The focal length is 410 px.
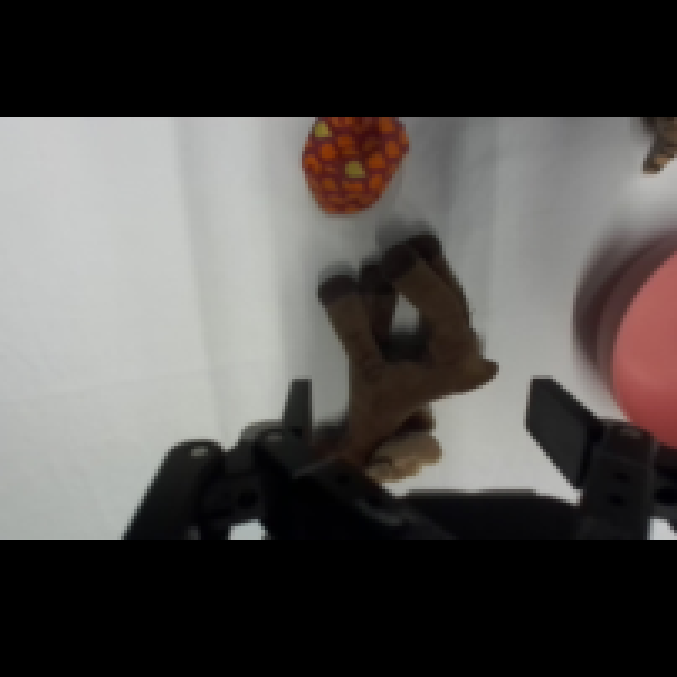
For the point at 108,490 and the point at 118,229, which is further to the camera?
the point at 108,490

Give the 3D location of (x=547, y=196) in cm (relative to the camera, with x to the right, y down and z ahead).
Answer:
(15.7, -10.7, 29.8)

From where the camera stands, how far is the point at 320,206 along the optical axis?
311 mm

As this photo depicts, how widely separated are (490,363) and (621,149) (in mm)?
180

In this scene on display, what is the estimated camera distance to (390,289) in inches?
11.99

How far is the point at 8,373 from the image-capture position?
38.2cm

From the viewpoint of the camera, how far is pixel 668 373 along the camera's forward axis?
32.6cm

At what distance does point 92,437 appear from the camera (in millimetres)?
398

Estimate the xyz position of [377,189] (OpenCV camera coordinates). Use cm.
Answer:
(2.6, -10.0, 26.8)

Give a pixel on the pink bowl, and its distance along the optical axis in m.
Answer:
(668, 346), 0.320 m

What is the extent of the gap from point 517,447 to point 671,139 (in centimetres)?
25.9

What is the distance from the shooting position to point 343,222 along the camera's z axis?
12.43 inches

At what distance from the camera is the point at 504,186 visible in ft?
0.98

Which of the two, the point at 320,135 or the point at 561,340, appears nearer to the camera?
the point at 320,135

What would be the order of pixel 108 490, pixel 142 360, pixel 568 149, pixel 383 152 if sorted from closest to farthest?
1. pixel 383 152
2. pixel 568 149
3. pixel 142 360
4. pixel 108 490

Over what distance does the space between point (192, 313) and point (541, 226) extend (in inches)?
11.41

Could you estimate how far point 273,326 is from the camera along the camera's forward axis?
347mm

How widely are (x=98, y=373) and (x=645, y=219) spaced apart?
1.544 ft
